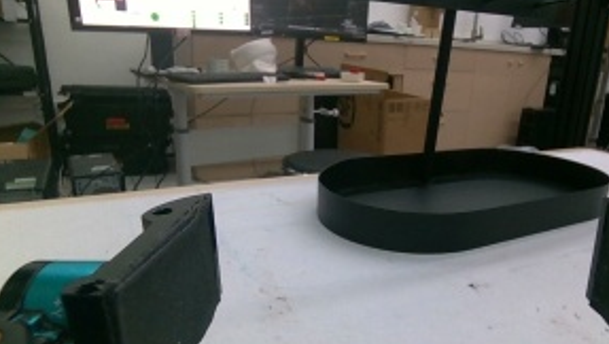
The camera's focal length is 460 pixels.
Prompt: What's the camera's distance to the point at (463, 39)?
Response: 2.94 metres

Prompt: Q: distance between the point at (569, 283) and the point at (463, 39)?
Response: 2.96 metres

Prompt: depth of the point at (242, 111)
Response: 2.62 metres

Prompt: Tell me how far into the scene the point at (446, 141) sits, measured from the camera.
Response: 3.03 metres

Prompt: Could you estimate how far the point at (569, 283) is from the camera?
Response: 0.27 metres

